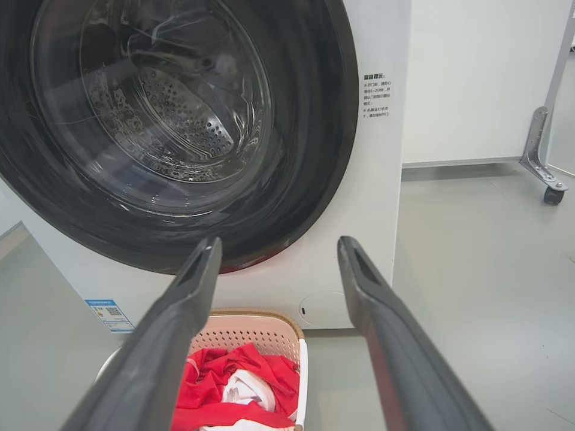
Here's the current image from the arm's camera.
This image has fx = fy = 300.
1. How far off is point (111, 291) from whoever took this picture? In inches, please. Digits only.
21.3
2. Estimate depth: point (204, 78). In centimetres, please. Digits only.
39.4
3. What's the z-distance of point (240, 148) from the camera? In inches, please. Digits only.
16.9
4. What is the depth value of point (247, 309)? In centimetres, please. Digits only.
47.9
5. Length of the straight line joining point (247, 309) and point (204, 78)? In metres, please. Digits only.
0.345
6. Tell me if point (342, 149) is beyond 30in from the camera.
no
